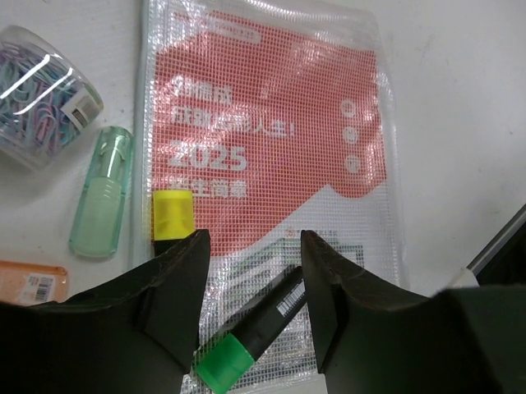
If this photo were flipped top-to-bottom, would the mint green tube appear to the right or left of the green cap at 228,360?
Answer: Left.
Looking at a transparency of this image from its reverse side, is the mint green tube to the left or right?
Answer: Right.
